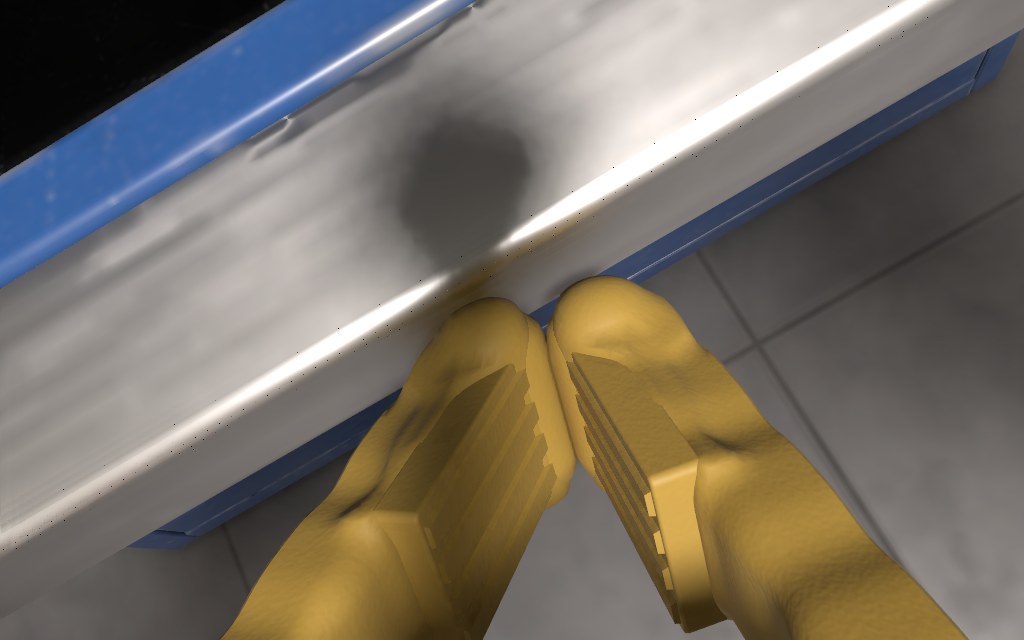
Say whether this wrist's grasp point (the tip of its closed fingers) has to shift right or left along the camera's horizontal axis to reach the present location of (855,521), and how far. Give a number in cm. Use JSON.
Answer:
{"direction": "right", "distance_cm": 2.3}

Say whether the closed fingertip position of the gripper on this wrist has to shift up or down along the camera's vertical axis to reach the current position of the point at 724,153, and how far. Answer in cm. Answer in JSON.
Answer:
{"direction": "up", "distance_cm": 2.8}

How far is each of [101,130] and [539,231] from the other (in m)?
0.064

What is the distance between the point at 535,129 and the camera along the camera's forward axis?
12.1 centimetres

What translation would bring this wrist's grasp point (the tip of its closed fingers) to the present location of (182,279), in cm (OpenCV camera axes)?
(-5.1, -1.3, -0.8)

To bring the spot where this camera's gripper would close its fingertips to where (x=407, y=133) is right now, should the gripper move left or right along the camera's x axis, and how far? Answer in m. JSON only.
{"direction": "left", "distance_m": 0.021}

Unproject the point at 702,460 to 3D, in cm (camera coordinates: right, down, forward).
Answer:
(1.9, 1.4, 9.4)

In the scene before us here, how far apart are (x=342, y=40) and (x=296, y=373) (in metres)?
0.045

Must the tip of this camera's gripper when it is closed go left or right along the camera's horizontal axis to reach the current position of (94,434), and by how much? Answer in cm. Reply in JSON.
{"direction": "left", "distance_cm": 6.1}

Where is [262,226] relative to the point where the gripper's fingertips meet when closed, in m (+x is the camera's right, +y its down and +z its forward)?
(-0.040, -0.020, -0.009)

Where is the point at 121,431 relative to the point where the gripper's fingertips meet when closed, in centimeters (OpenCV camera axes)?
(-5.7, 0.7, -1.2)

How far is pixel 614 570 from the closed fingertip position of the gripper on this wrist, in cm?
53.5

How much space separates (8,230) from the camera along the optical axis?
0.435ft

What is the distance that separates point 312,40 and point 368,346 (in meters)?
0.043

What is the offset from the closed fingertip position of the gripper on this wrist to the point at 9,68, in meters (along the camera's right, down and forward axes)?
(-0.157, -0.082, 0.153)

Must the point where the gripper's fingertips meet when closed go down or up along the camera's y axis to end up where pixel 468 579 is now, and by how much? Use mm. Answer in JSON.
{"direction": "down", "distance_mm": 21}

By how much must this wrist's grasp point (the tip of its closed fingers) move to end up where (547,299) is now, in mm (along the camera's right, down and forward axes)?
(-2, -10, 2)

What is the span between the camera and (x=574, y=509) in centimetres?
65.8

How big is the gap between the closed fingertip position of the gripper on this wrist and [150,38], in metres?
0.203

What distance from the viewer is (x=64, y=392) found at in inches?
4.99
